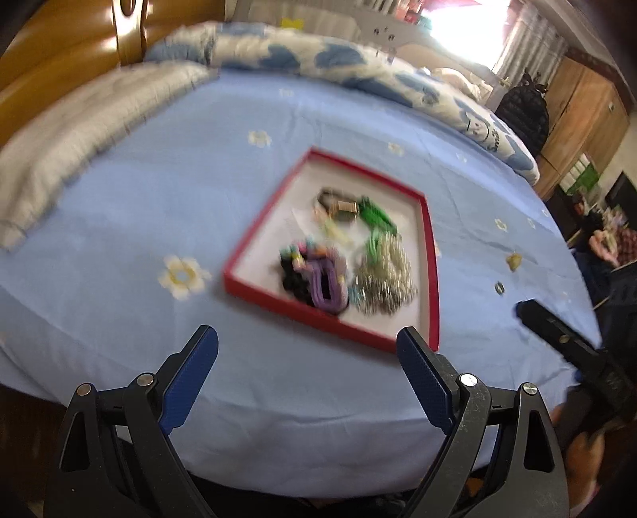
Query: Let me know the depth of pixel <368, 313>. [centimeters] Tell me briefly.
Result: Measured from the camera, pixel <368, 313> is 24.1 cm away.
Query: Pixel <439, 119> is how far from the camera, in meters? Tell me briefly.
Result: The depth of pixel <439, 119> is 0.767 m.
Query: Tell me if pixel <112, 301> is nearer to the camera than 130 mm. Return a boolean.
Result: false
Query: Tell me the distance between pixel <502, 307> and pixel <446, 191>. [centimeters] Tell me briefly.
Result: The vector from pixel <502, 307> to pixel <446, 191> has a length of 28.3 cm.
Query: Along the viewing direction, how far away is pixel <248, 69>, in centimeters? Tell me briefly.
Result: Pixel <248, 69> lies at roughly 65.5 cm from the camera.
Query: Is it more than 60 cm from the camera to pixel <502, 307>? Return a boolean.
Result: false
